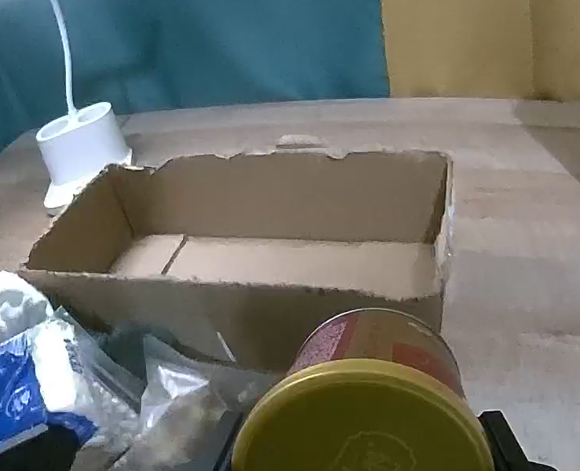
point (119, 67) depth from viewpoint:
23.9 inches
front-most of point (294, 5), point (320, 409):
point (320, 409)
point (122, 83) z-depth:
24.6 inches
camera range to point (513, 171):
14.5 inches
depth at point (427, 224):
11.9 inches
